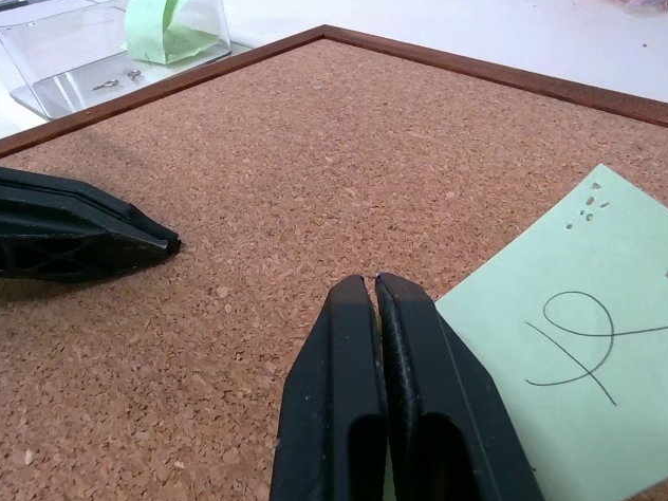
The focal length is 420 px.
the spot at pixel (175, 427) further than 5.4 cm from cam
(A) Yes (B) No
(A) Yes
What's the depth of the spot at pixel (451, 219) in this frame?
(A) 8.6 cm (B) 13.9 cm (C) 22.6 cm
(B) 13.9 cm
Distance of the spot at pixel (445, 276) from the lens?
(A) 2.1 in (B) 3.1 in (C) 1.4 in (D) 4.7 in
(D) 4.7 in
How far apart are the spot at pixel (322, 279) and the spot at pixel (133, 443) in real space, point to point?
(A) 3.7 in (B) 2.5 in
(B) 2.5 in
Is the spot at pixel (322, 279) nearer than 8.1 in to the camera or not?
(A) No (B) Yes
(B) Yes
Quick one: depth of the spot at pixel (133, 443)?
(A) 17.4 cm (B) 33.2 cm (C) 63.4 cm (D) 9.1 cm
(D) 9.1 cm
